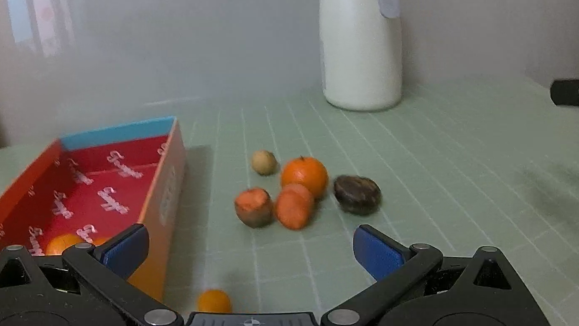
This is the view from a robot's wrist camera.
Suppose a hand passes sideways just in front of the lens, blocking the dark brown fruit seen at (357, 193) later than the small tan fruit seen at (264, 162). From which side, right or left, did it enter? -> left
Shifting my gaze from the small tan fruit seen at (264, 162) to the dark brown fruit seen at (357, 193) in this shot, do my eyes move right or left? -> right
